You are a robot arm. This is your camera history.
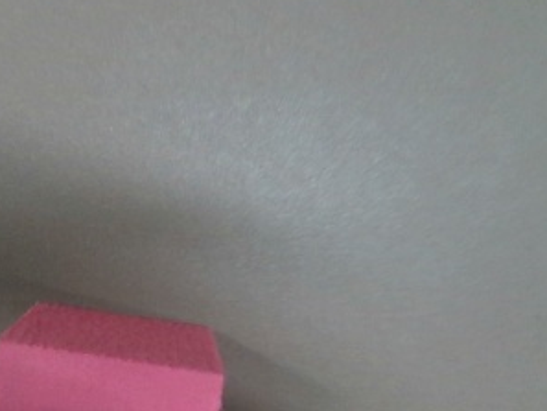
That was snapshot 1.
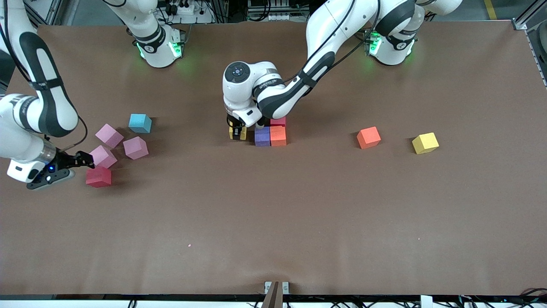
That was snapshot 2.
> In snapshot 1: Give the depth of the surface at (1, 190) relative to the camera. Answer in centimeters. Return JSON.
{"result_cm": 22.4}
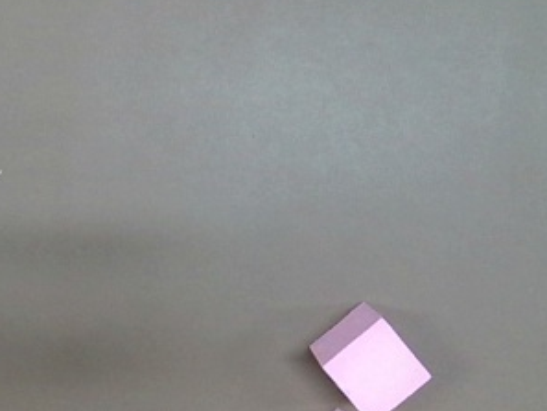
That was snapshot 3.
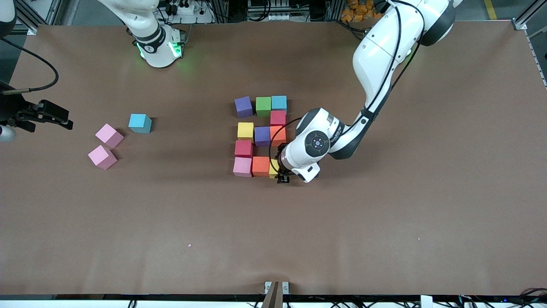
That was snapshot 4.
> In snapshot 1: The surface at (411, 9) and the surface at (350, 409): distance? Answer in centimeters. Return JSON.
{"result_cm": 13.2}
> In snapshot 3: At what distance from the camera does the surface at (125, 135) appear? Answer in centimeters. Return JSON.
{"result_cm": 56.9}
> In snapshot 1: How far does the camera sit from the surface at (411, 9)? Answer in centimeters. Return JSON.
{"result_cm": 24.2}
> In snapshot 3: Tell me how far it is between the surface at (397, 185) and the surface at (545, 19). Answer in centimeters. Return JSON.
{"result_cm": 16.9}
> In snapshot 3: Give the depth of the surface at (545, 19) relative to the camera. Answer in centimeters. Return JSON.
{"result_cm": 60.0}
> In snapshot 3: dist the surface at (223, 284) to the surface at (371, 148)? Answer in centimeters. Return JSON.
{"result_cm": 16.1}
